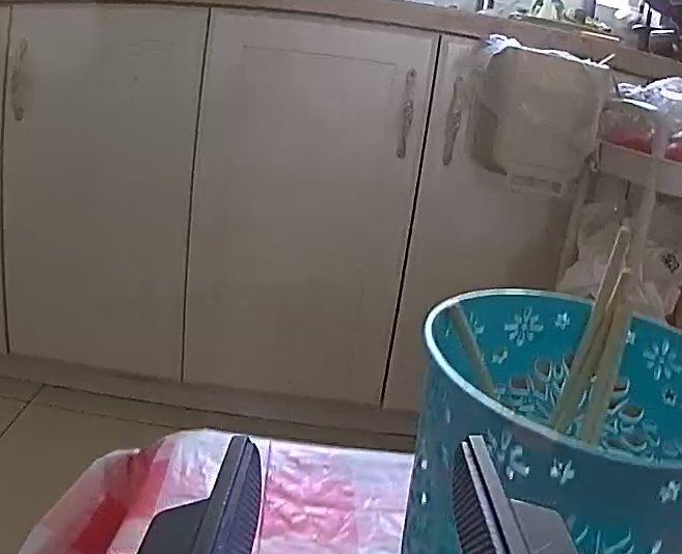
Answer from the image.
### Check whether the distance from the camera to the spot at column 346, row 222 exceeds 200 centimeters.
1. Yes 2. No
2

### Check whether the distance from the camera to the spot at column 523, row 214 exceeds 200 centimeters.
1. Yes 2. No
2

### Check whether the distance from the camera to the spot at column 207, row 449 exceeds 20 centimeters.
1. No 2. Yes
2

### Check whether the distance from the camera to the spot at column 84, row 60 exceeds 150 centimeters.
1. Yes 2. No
2

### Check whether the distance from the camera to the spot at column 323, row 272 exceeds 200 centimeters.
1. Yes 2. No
2

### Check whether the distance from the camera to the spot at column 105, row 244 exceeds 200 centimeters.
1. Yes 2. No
2

